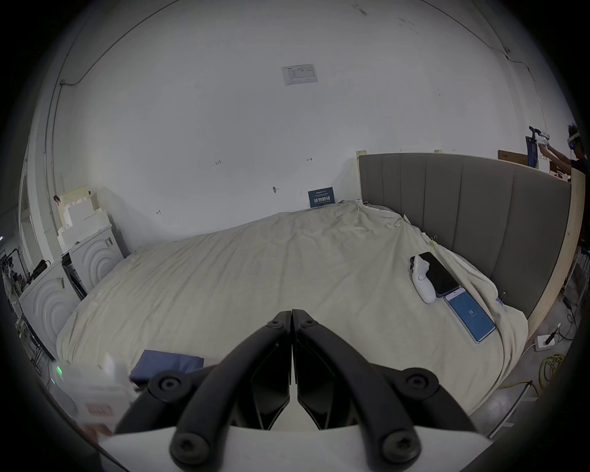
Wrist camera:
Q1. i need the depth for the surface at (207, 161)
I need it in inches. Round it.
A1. 41 inches

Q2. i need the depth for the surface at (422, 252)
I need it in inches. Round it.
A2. 17 inches

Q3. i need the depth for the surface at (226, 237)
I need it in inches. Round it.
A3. 38 inches

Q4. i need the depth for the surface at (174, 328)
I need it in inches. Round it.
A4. 15 inches

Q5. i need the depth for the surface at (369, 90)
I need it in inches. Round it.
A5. 35 inches

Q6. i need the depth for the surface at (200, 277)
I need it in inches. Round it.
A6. 24 inches

